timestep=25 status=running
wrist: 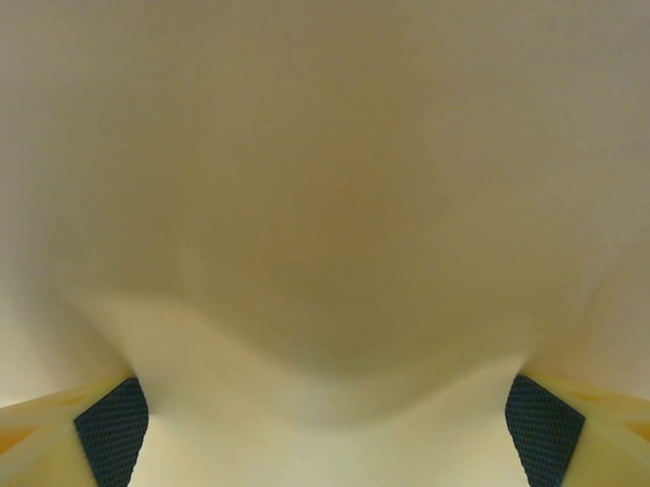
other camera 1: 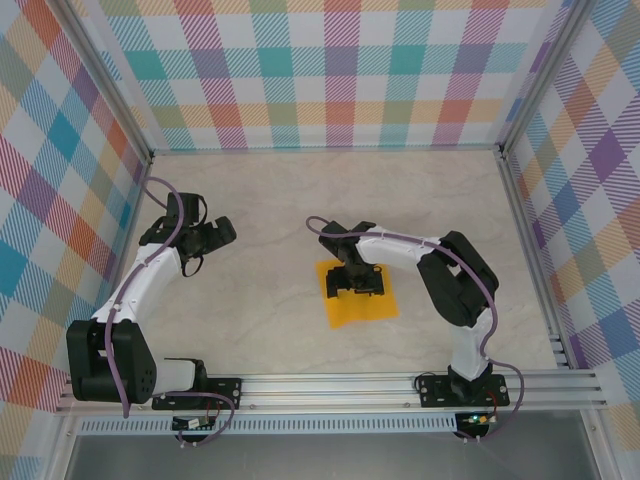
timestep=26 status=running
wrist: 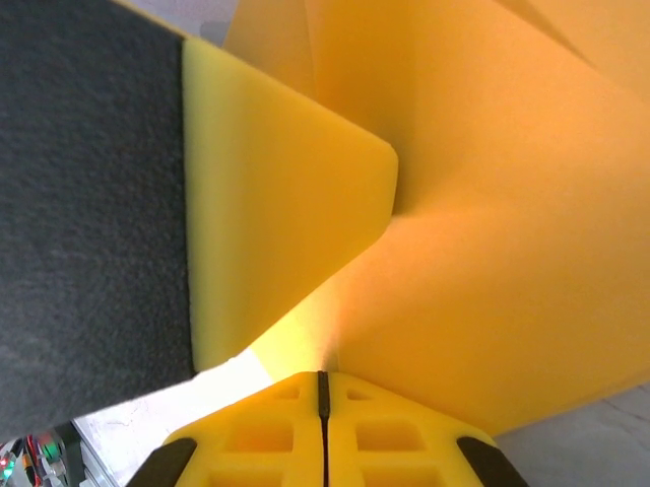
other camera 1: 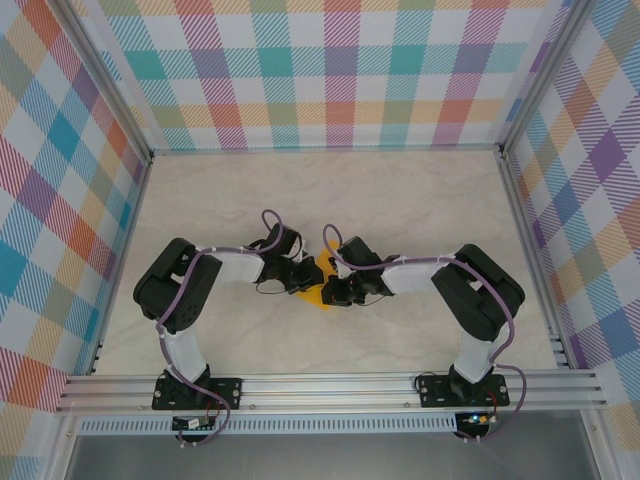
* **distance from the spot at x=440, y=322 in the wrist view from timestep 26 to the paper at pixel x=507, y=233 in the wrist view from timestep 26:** 20 millimetres
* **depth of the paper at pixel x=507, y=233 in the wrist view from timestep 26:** 58 millimetres
